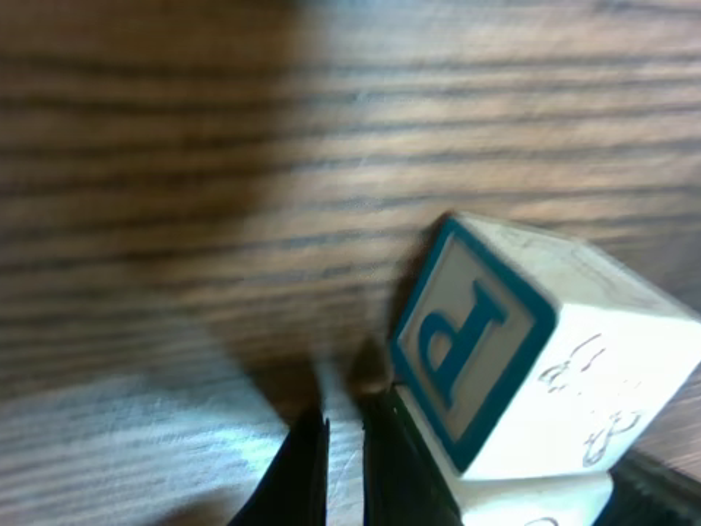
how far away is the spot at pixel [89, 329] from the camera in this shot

approximately 71 millimetres

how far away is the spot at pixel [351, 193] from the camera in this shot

approximately 73 millimetres

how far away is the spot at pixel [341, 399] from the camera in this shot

approximately 95 millimetres

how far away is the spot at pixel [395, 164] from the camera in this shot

approximately 73 millimetres

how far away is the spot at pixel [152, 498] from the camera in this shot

approximately 94 millimetres

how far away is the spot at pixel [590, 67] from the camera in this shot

approximately 75 millimetres

